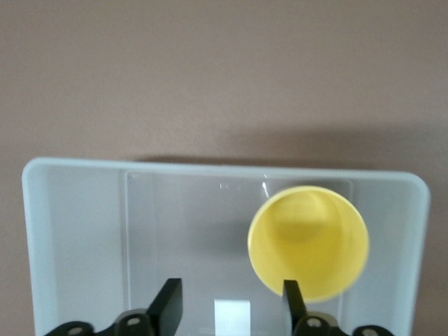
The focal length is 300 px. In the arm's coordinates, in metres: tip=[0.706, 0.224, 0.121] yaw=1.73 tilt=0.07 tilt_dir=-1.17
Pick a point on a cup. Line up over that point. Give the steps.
Cup: pixel (308, 238)
Spot straight below the gripper: (250, 242)
Offset right in the image ≈ 0.055 m
Offset up in the image ≈ 0.006 m
Image right, in the arm's axes = (cos(yaw), sin(yaw)) = (cos(1.73), sin(1.73)) = (-0.159, 0.987)
Image up, in the arm's axes = (-sin(yaw), cos(yaw)) = (-0.987, -0.159)
Move = offset right · image right + offset up · image up = 0.055 · (-0.159, 0.987) + 0.006 · (-0.987, -0.159) = (-0.015, 0.053) m
Goal = tip + move = (0.706, 0.224) + (-0.015, 0.053) = (0.691, 0.277) m
Distance to move = √((-0.015)² + 0.053²) = 0.055 m
Lined up before moving (within 0.02 m)? 0.055 ≥ 0.02, so no
